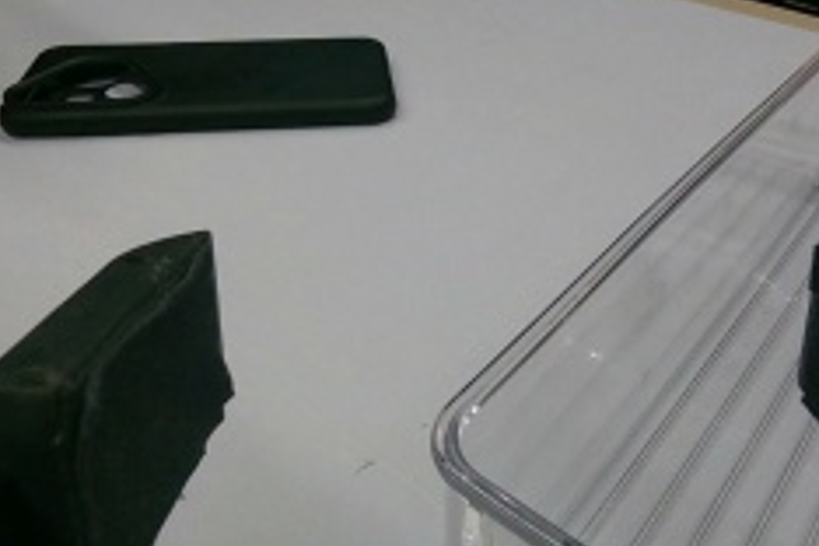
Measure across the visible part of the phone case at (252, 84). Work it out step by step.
True size: about 16.2 cm
Edge pixels: (4, 94), (389, 80)
Apparent size = sqrt((389 - 4)^2 + (94 - 80)^2) = 385 px
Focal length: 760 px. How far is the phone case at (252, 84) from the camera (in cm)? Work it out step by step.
Depth = focal length * true size / apparent size = 760 * 16.2 / 385 = 32.0 cm
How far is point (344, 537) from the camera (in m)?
0.170
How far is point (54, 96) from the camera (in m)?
0.322
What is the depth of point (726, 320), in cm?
23.1
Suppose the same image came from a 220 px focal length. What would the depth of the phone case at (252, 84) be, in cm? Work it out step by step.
Depth = focal length * true size / apparent size = 220 * 16.2 / 385 = 9.3 cm
